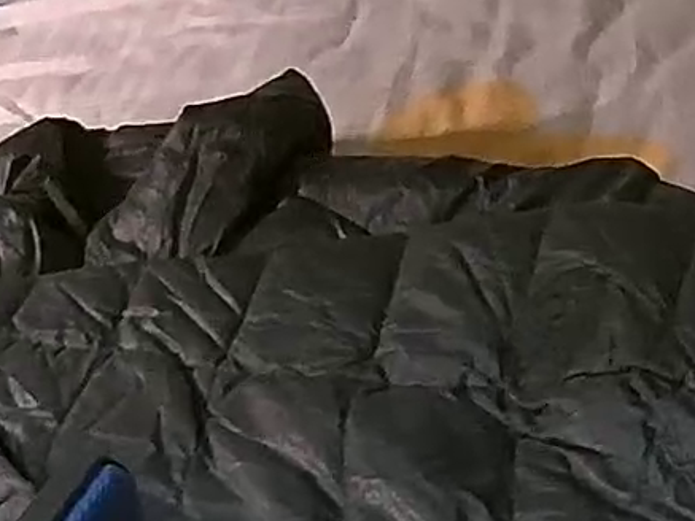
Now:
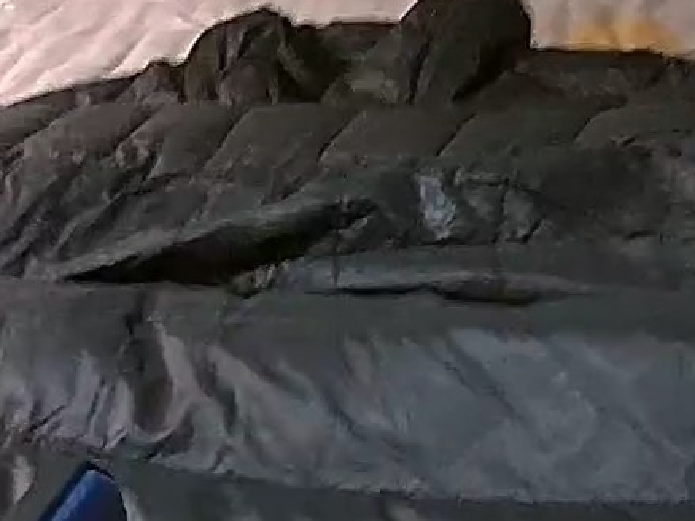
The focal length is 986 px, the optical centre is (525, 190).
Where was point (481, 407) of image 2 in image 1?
out of view
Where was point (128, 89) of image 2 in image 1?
out of view
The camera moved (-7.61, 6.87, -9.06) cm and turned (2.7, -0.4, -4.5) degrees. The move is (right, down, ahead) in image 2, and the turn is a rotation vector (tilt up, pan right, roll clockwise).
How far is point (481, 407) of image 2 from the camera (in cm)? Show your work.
In image 1: out of view, so can't triangulate
Depth by eye ≈ 20.4 cm
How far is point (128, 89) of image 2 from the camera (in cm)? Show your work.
In image 1: out of view, so can't triangulate
Depth by eye ≈ 47.2 cm
